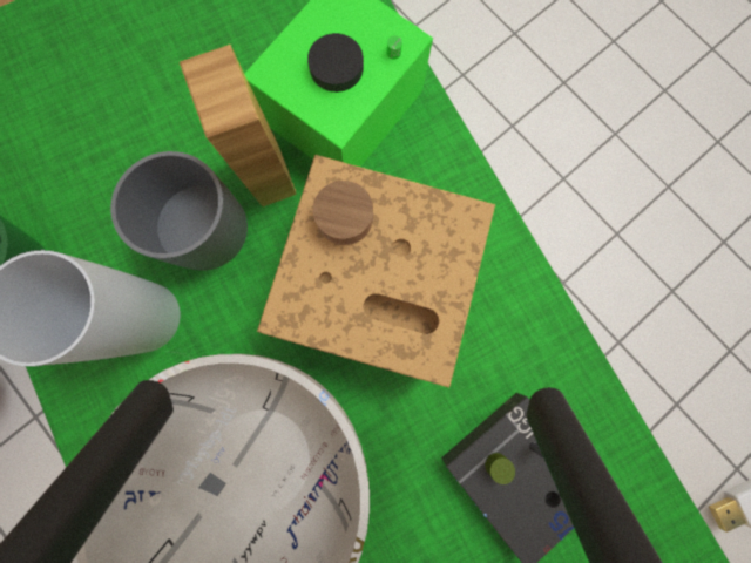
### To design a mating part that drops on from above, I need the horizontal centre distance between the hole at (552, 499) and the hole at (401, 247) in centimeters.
13.9

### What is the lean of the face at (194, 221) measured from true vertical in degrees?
90

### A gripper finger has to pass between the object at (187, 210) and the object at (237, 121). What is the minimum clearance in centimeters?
0.9

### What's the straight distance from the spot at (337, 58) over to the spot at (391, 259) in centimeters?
10.3

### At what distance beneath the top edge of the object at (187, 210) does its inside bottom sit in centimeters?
3.4

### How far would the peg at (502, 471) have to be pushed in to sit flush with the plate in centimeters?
0.9

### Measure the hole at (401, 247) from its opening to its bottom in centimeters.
0.4

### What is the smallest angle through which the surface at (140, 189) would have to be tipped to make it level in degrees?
89

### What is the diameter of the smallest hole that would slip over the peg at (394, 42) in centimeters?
0.7

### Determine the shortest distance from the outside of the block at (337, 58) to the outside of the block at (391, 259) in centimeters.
1.2

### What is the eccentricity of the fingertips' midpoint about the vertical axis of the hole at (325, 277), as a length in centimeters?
4.4

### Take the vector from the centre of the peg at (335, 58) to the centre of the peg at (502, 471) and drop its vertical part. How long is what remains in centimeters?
21.0

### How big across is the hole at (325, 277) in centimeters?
0.5

